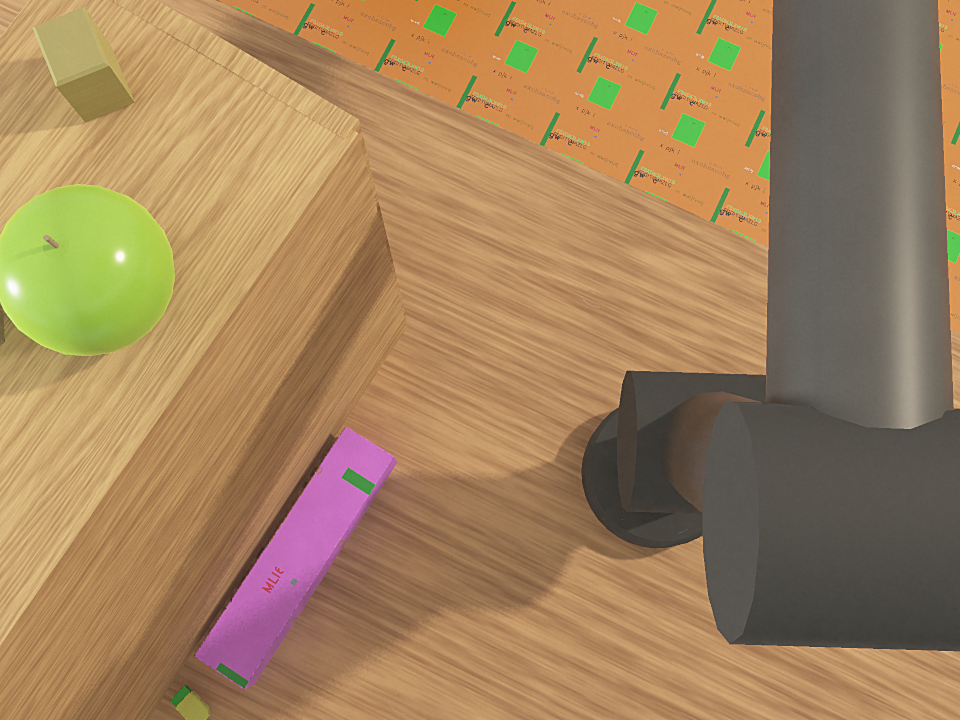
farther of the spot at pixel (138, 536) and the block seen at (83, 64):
spot at pixel (138, 536)
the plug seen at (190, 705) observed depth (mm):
817
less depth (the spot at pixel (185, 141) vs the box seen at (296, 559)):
spot at pixel (185, 141)
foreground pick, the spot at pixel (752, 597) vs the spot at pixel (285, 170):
spot at pixel (752, 597)
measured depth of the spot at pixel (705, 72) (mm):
1880
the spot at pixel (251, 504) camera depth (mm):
741
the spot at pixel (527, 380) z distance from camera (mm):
884
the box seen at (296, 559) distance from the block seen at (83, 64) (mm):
441
